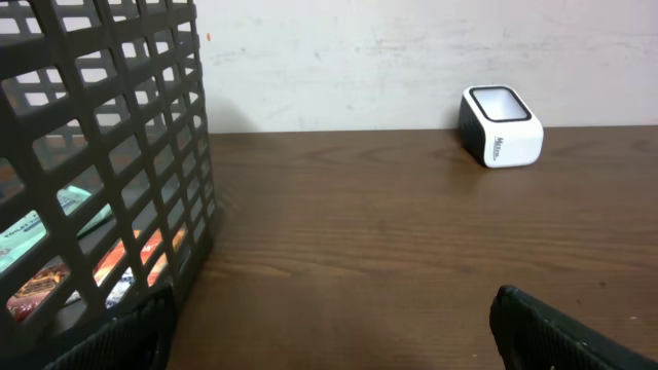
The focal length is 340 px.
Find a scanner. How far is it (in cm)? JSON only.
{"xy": [502, 125], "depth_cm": 46.4}
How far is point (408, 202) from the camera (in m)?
0.42
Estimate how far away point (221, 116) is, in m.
0.61
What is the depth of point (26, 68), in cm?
11.2
